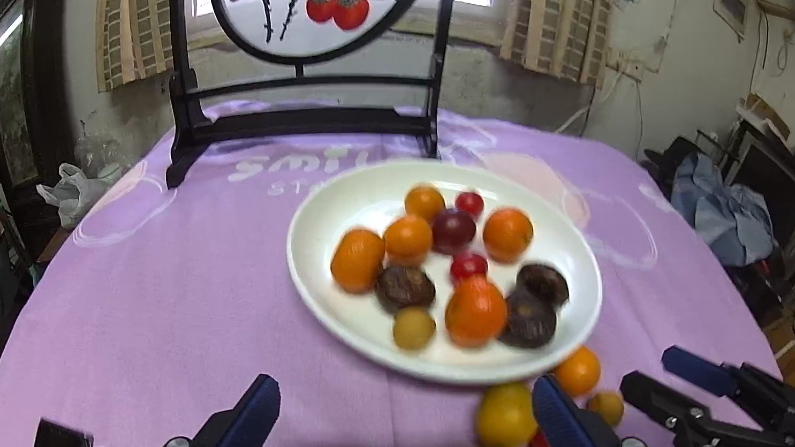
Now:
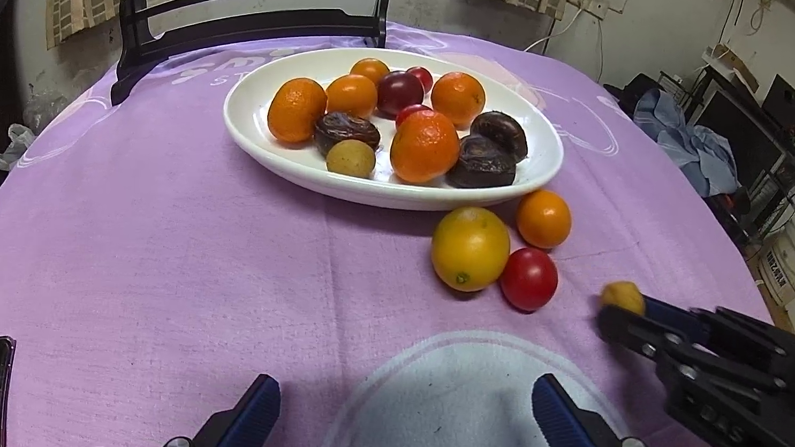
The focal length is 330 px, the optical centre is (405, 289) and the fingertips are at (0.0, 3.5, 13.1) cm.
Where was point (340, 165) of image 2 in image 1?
[402, 339]
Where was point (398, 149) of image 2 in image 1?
[453, 321]
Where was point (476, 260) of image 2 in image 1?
[512, 434]
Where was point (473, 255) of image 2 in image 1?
[511, 426]
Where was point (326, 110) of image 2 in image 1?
[385, 259]
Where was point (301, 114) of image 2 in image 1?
[363, 270]
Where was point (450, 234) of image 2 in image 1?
[493, 410]
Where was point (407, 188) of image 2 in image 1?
[460, 370]
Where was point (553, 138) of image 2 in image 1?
[594, 275]
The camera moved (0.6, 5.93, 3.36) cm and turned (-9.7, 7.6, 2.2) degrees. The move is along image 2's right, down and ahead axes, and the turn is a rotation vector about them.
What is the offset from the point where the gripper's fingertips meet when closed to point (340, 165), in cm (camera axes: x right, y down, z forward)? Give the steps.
Same point in image 1: (402, 339)
Lens distortion: small
With the camera's turn undone = (402, 339) rotated by (9.7, -7.6, -2.2) degrees = (359, 284)
Parallax in y = 284 - 165 = 119 px
Pixels from centre = 284 - 289 = -5 px
Depth = (focal length × move down - pixels from centre × move ahead) / parallax = (330 × 5.93 - (-5) × 3.36) / 119 = (1956.9 - (-16.8)) / 119 = 1973.7 / 119 = 16.6 cm
Right of the camera ≈ -3.5 cm
Down from the camera ≈ -6.7 cm
From the fingertips = (right, down, depth) - fingertips = (-3.5, -6.7, 16.6) - (0.0, 3.5, 13.1) = (-3.5, -10.2, 3.5) cm
Between the fingers? no
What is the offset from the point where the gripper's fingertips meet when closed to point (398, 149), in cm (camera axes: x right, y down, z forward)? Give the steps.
Same point in image 1: (453, 321)
Lens distortion: too large to triangulate
Depth ≈ 16.9 cm
Right of the camera ≈ -0.4 cm
Down from the camera ≈ -7.7 cm
From the fingertips = (right, down, depth) - fingertips = (-0.4, -7.7, 16.9) - (0.0, 3.5, 13.1) = (-0.4, -11.2, 3.8) cm
Between the fingers? no
